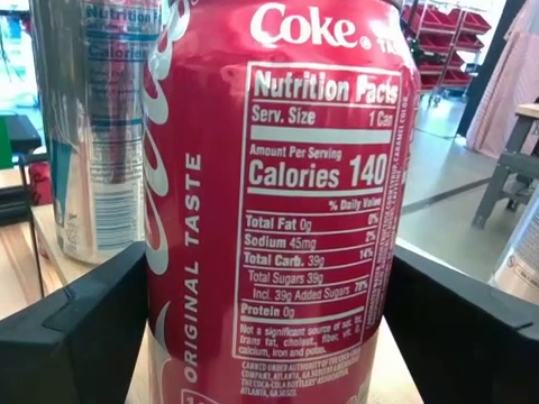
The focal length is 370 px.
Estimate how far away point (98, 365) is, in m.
0.070
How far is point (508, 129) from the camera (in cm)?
366.6
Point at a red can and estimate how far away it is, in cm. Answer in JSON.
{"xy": [279, 91], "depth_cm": 6.1}
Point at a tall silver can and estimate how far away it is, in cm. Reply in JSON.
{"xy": [94, 34], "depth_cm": 13.8}
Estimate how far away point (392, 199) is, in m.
0.074
